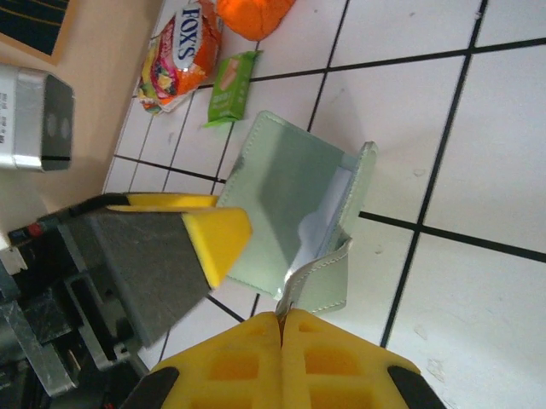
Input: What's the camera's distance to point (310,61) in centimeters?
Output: 26.7
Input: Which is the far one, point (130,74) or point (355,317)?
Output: point (130,74)
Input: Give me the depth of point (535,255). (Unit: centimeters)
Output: 14.1
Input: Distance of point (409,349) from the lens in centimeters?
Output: 16.7
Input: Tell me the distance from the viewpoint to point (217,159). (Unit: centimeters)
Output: 32.8
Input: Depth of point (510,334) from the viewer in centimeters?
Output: 14.1
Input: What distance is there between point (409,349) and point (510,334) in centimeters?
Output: 4.5
